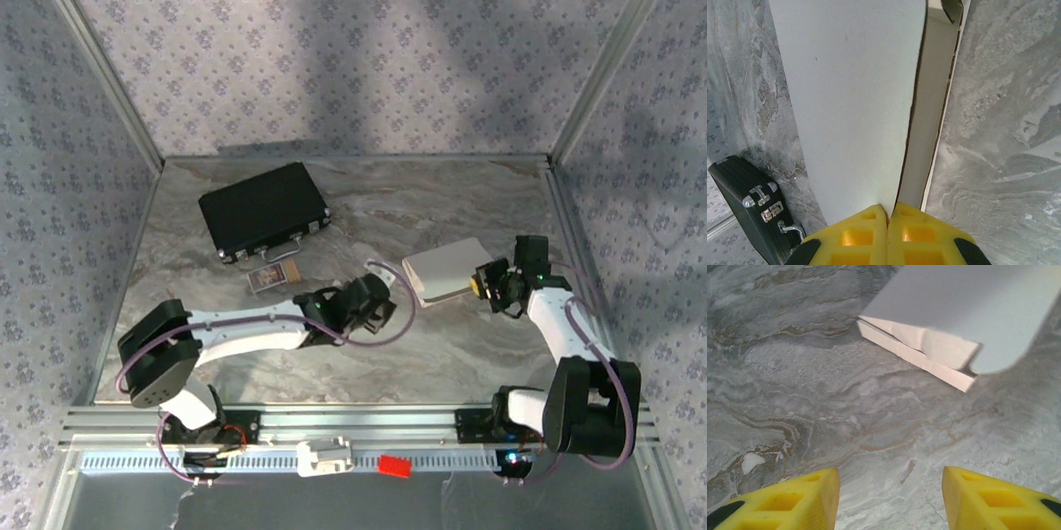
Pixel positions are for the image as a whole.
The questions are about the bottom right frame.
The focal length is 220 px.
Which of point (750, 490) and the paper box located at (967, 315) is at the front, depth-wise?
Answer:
It looks like the paper box located at (967, 315) is nearer.
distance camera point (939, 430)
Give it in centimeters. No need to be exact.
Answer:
About 21 cm.
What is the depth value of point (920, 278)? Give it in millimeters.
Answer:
Roughly 218 mm.
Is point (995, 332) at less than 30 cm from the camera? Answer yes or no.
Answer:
yes
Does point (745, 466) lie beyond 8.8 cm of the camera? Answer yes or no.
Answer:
yes
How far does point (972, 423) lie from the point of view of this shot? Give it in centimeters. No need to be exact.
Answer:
Estimated at 21 cm.
